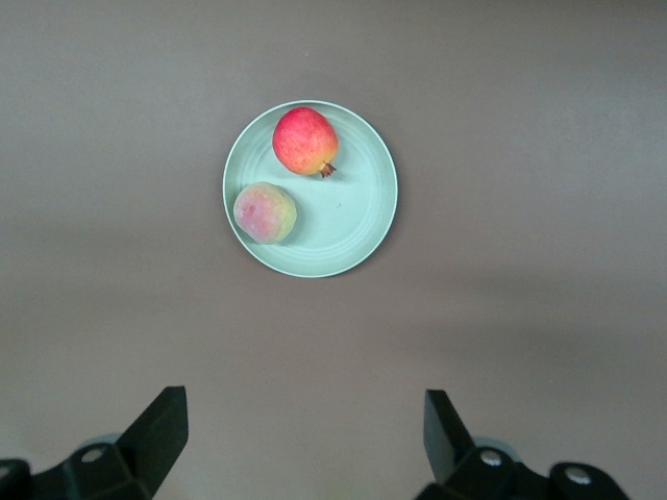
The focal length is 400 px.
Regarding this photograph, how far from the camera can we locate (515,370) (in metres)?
0.569

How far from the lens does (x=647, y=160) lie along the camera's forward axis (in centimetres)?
50.5

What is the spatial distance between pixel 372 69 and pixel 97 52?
0.368 meters

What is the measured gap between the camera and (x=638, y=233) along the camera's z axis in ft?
1.712

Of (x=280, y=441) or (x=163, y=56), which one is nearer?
(x=163, y=56)

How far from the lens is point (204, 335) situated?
59.9 centimetres

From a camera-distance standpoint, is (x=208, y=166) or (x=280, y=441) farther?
(x=280, y=441)

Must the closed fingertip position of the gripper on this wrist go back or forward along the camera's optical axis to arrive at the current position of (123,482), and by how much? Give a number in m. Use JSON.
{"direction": "back", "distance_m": 0.069}

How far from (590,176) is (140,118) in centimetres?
60.1

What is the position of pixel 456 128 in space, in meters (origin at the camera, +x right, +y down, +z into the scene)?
(0.155, -0.158, 0.516)

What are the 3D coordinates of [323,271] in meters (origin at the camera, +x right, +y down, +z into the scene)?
(-0.017, 0.027, 0.546)

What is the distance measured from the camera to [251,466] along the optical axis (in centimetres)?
63.5

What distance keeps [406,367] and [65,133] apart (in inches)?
23.03

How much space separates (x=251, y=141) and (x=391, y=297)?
0.925 ft

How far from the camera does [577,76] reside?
19.41 inches

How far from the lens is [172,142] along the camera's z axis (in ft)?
1.802

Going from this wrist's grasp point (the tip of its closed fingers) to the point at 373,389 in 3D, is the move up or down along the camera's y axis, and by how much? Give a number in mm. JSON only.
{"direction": "down", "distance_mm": 143}

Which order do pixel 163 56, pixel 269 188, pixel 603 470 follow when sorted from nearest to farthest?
pixel 269 188 < pixel 163 56 < pixel 603 470

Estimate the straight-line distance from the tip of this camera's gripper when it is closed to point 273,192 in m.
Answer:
0.360

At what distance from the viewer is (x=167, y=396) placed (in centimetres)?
13.8

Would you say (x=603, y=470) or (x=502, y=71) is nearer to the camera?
(x=502, y=71)

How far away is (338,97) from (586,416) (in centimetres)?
56.6

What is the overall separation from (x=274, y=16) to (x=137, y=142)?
9.85 inches

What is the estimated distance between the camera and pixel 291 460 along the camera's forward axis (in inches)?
24.70

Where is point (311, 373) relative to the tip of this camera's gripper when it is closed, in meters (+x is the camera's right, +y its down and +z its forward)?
(-0.026, 0.120, 0.432)

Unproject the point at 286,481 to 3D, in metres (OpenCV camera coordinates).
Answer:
(-0.079, 0.365, 0.635)

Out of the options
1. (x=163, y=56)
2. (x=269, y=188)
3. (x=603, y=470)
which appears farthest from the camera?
(x=603, y=470)
